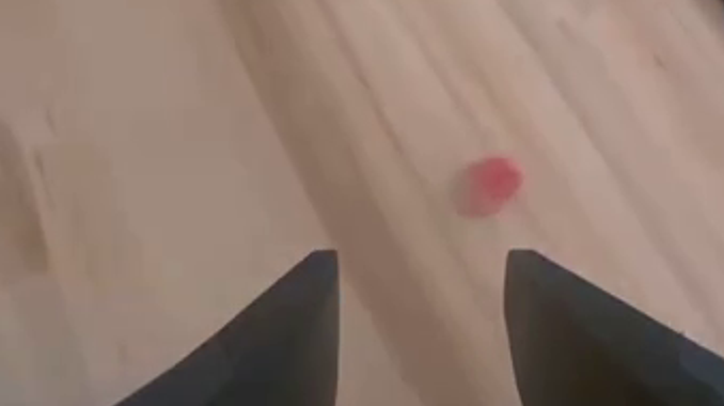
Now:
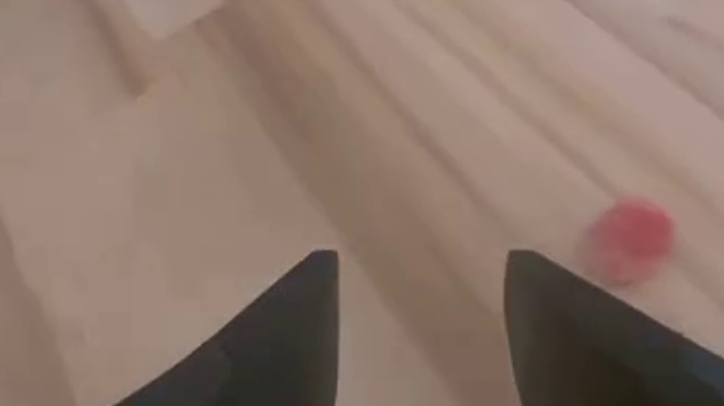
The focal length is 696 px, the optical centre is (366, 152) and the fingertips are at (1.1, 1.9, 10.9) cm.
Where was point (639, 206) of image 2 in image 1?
[503, 161]
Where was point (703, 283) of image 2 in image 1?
[531, 223]
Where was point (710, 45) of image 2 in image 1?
[578, 51]
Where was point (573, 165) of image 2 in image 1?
[463, 119]
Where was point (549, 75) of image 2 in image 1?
[460, 43]
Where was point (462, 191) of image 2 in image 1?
[379, 121]
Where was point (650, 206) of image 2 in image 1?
[510, 162]
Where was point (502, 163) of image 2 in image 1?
[413, 106]
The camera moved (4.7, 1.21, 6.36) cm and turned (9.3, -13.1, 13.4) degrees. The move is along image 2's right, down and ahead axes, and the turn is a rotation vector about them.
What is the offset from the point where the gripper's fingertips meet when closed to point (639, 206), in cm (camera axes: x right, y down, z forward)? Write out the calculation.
Same point in image 1: (503, 161)
Lens distortion: small
Without the rotation = (503, 161) rotated by (-9.3, 13.1, -13.4) degrees = (693, 225)
Shift in x = 693 − 639 = 54 px
Pixels from centre = 693 − 366 = 327 px
Depth = (focal length × move right − pixels from centre × move ahead) / shift = (696 × 4.7 − 327 × 6.36) / 54 = (3271.2 − 2079.72) / 54 = 1191.48 / 54 = 22.1 cm
Right of the camera = (x − centre x) × depth / focal length = (639 − 366) × 22.1 / 696 = 8.7 cm
Down from the camera = (y − centre y) × depth / focal length = (206 − 152) × 22.1 / 696 = 1.7 cm
From the fingertips = (right, down, depth) − fingertips = (8.7, 1.7, 22.1) − (1.1, 1.9, 10.9) = (7.6, -0.2, 11.2) cm
Between the fingers? no
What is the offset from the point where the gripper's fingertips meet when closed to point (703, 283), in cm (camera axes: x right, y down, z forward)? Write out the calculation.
Same point in image 1: (531, 223)
Lens distortion: too large to triangulate
Depth ≈ 23.1 cm
Right of the camera = (x − centre x) × depth / focal length = (703 − 366) × 23.1 / 696 = 11.2 cm
Down from the camera = (y − centre y) × depth / focal length = (283 − 152) × 23.1 / 696 = 4.3 cm
From the fingertips = (right, down, depth) − fingertips = (11.2, 4.3, 23.1) − (1.1, 1.9, 10.9) = (10.1, 2.4, 12.2) cm
Between the fingers? no
